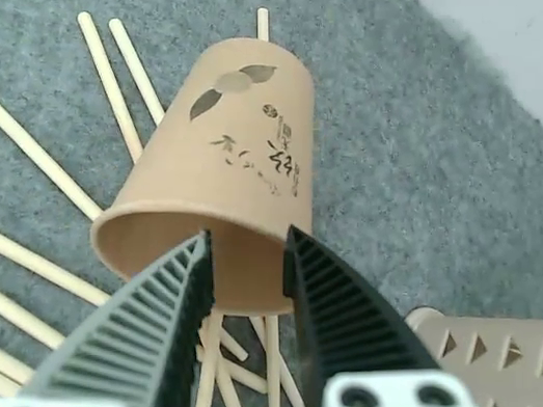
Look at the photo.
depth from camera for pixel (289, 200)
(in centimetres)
13.7

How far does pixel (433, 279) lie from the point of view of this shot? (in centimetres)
25.5

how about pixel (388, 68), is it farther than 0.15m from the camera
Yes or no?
yes

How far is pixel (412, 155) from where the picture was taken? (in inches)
10.4

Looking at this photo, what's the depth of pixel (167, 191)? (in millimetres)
125

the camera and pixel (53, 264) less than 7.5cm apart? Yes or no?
no

